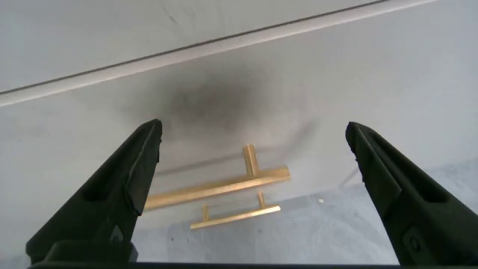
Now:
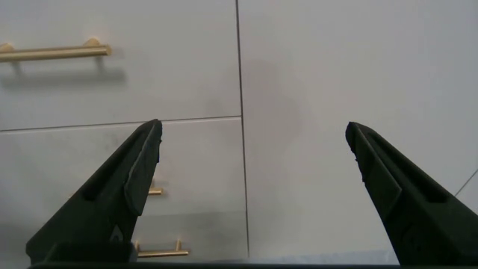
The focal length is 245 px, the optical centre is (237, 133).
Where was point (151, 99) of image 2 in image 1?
out of view
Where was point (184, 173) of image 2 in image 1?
[305, 133]
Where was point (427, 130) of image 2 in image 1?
out of view
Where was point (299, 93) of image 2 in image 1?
out of view
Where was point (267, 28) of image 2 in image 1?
out of view
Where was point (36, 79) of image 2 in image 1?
out of view
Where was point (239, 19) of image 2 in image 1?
out of view
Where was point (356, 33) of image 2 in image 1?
out of view
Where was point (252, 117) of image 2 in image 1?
out of view
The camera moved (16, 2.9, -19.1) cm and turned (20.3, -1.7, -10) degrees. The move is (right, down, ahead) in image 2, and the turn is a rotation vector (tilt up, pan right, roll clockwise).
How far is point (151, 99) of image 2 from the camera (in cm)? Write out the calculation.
Match in image 1: out of view, so can't triangulate
Depth by eye ≈ 31.4 cm
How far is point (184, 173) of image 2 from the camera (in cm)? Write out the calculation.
Match in image 1: (305, 133)
Lens distortion: small
With the camera's turn undone = (305, 133) rotated by (-20.3, 1.7, 10) degrees = (309, 238)
Parallax in x = 309 − 184 = 125 px
Pixels from centre = 309 − 237 = 72 px
Depth = (focal length × move right − pixels from centre × move ahead) ÷ parallax = (245 × 16 − 72 × (-19.1)) ÷ 125 = (3920 − (-1375.2)) ÷ 125 = 5295.2 ÷ 125 = 42.4 cm
